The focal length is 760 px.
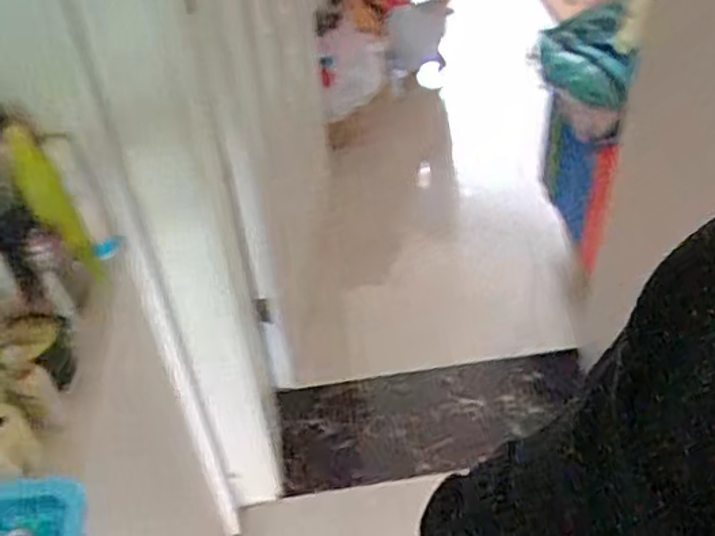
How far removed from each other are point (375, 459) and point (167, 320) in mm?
559

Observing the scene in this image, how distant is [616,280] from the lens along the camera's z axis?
154.8cm

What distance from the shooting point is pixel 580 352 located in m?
1.69

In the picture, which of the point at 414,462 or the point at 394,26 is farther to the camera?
the point at 394,26

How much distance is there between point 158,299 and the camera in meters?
1.52

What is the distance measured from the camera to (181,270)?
5.167 feet

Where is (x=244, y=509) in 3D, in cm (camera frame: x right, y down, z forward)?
(-22.9, 49.2, 157.4)

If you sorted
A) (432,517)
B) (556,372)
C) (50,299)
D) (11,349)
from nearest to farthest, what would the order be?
1. (432,517)
2. (11,349)
3. (50,299)
4. (556,372)

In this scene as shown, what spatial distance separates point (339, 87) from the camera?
92.57 inches

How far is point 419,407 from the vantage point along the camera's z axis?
172.7cm

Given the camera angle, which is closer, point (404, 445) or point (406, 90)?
point (404, 445)

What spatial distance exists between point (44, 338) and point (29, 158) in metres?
0.20

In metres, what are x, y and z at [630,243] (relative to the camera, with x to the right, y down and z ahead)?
(0.548, -0.049, 1.514)

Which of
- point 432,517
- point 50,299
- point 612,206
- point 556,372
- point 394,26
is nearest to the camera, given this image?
point 432,517

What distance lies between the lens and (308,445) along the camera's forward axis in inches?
67.20

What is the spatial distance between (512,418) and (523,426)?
2.9cm

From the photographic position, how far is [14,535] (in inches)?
21.73

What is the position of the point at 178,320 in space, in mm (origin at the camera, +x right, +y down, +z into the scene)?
(-380, 112, 1638)

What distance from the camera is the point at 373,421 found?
172.8cm

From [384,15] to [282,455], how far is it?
160.2cm

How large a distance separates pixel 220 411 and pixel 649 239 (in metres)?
1.03

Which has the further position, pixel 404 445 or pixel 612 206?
pixel 404 445

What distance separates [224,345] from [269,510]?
0.38 m
